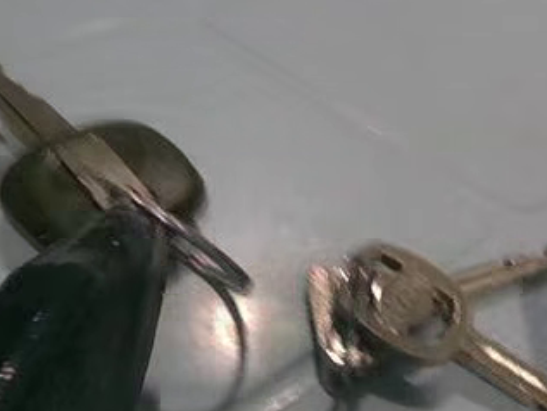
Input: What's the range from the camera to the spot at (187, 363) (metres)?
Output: 0.106
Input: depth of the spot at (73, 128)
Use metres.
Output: 0.136
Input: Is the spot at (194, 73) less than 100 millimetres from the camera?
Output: no
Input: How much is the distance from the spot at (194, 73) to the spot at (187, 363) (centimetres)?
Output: 7.3
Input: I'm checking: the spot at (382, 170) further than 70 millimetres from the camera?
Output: yes
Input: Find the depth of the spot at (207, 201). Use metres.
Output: 0.128
